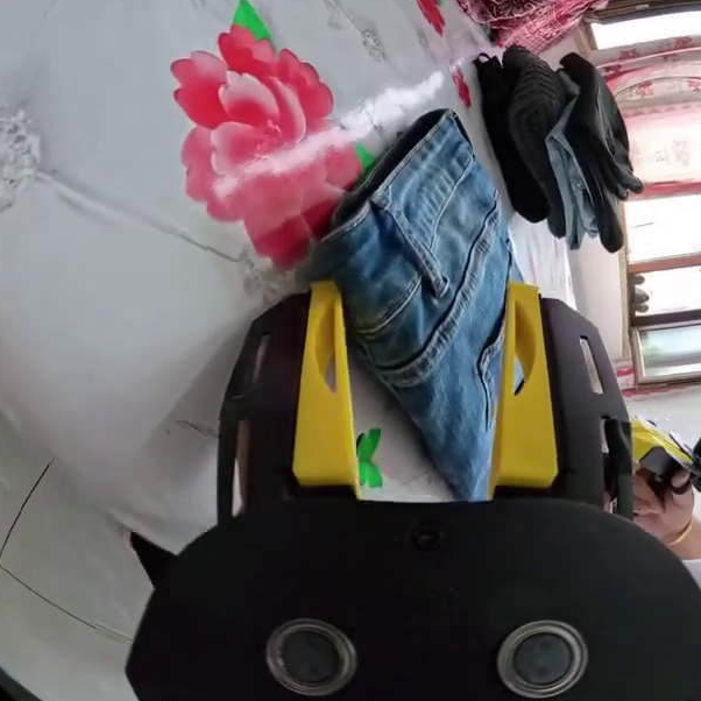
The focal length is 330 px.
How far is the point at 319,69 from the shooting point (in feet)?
0.533

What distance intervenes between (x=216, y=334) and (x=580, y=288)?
2.424 metres

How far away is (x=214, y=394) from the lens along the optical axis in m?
0.125

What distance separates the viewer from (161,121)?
98 millimetres

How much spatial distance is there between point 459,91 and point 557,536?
51.4 cm

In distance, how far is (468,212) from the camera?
211 millimetres

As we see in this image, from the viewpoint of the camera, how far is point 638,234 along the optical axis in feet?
5.206

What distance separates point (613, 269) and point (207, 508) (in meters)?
2.426

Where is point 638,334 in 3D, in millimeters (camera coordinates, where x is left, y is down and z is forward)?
(-2311, -14, 1981)

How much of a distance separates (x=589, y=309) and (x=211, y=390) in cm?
256.9

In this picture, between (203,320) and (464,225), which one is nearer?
(203,320)

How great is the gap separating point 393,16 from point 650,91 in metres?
1.978

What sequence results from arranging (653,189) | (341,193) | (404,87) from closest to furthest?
(341,193), (404,87), (653,189)

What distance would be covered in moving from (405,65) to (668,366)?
3.190 m

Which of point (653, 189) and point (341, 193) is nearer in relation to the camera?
point (341, 193)

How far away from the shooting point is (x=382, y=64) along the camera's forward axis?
21.1 cm

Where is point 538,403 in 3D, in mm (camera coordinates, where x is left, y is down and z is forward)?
(-45, 15, 72)

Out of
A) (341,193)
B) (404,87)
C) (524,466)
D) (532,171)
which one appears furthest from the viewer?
(532,171)

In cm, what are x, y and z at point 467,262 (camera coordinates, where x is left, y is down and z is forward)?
(-7.6, -5.7, 19.8)

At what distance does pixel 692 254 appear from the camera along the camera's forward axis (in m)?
1.423

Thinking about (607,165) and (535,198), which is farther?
(535,198)

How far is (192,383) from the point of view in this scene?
119 millimetres

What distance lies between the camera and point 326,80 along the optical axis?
6.64 inches
